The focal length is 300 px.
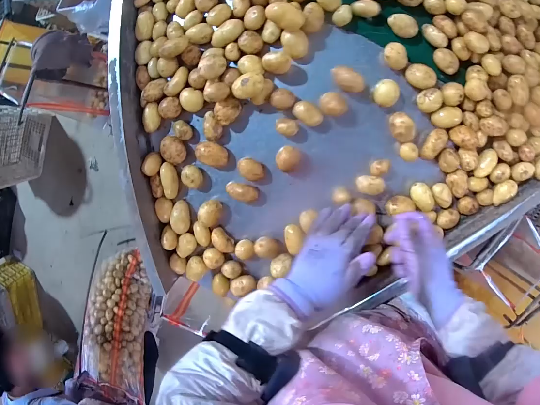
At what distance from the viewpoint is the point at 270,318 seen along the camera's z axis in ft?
1.147

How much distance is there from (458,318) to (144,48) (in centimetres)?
66.4

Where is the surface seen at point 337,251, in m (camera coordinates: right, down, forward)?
(0.094, 0.069, 0.408)

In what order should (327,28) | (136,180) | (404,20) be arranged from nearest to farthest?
1. (404,20)
2. (327,28)
3. (136,180)

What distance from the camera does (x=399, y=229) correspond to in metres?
0.380

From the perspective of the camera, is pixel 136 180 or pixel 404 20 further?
pixel 136 180

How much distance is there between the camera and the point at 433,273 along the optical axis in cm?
33.4

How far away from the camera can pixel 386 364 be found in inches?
10.13

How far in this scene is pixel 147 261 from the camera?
50.2 cm

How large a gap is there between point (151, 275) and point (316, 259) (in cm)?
30.9

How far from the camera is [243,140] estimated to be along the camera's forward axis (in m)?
0.508

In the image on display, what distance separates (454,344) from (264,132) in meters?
0.437

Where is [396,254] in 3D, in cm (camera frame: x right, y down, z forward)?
(17.8, 7.2, 38.8)

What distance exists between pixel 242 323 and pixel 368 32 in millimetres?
486

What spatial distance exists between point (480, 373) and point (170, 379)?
0.377 metres

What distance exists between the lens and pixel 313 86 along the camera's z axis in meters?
0.470

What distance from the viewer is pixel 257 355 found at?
1.087 feet

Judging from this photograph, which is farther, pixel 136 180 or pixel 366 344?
pixel 136 180

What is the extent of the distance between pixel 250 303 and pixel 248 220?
21.6 cm

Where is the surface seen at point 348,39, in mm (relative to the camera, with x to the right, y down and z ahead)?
(113, -283, 443)

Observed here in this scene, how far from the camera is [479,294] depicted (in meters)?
1.036

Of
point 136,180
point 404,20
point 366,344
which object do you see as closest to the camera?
point 366,344
